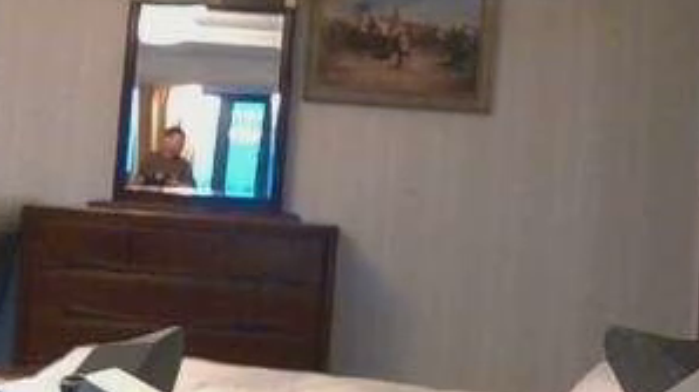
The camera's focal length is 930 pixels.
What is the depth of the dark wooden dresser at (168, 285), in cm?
330.9
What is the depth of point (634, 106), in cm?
387.3
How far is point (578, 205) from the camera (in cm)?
383.3
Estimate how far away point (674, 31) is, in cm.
390.3
